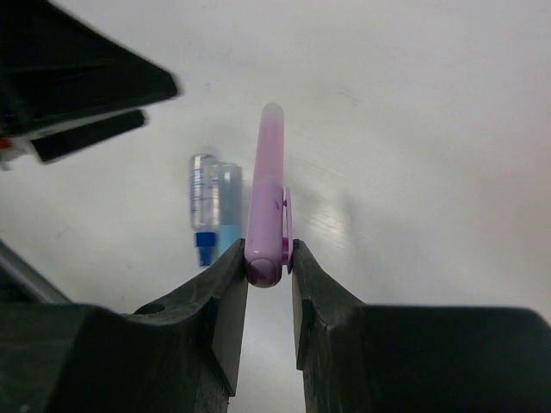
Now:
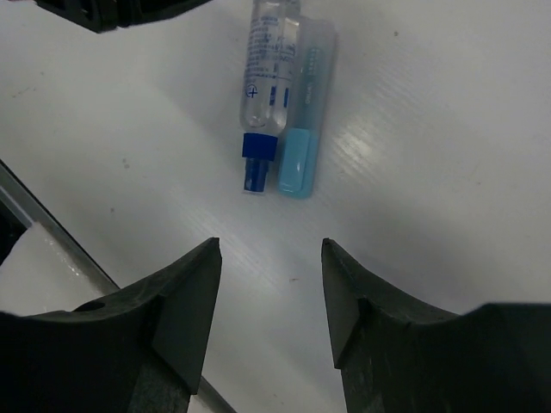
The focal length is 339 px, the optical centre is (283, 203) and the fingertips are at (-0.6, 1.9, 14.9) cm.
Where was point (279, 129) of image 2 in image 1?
[214, 227]
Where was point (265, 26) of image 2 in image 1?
[197, 173]
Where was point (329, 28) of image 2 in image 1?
[235, 167]
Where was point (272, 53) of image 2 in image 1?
[204, 186]
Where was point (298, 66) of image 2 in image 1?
[220, 190]
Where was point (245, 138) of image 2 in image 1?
[196, 235]
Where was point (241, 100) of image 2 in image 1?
[190, 216]
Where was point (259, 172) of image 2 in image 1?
[207, 254]
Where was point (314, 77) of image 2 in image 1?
[230, 194]
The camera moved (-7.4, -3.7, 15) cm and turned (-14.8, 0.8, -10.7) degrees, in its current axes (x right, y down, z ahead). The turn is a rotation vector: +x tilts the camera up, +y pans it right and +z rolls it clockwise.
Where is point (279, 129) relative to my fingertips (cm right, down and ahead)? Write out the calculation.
Match in image 1: (214, 227)
Lens distortion: small
Without the rotation = (214, 227) rotated by (14.8, -0.8, 10.7) degrees = (213, 125)
Shift in x = 213 - 279 = -66 px
Pixels from centre = 213 - 283 = -70 px
Depth = (focal length * move right - pixels from centre * move ahead) / shift = (339 * (-7.4) - (-70) * 15) / (-66) = (-2508.6 - (-1050)) / (-66) = -1458.6 / (-66) = 22.1 cm
Right of the camera = (x - centre x) * depth / focal length = (279 - 283) * 22.1 / 339 = -0.3 cm
Down from the camera = (y - centre y) * depth / focal length = (129 - 203) * 22.1 / 339 = -4.8 cm
From the fingertips = (right, down, depth) - fingertips = (-0.3, -4.8, 22.1) - (-0.6, 1.9, 14.9) = (0.3, -6.7, 7.2) cm
Between the fingers? no
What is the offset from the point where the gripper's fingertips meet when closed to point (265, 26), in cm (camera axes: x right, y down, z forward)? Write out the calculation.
Match in image 1: (197, 173)
Lens distortion: small
Without the rotation = (197, 173) rotated by (14.8, -0.8, 10.7) degrees = (202, 63)
Shift in x = 202 - 265 = -63 px
Pixels from centre = 202 - 283 = -81 px
Depth = (focal length * move right - pixels from centre * move ahead) / shift = (339 * (-7.4) - (-81) * 15) / (-63) = (-2508.6 - (-1215)) / (-63) = -1293.6 / (-63) = 20.5 cm
Right of the camera ≈ -1.1 cm
Down from the camera ≈ -10.9 cm
From the fingertips = (right, down, depth) - fingertips = (-1.1, -10.9, 20.5) - (-0.6, 1.9, 14.9) = (-0.5, -12.8, 5.6) cm
Between the fingers? no
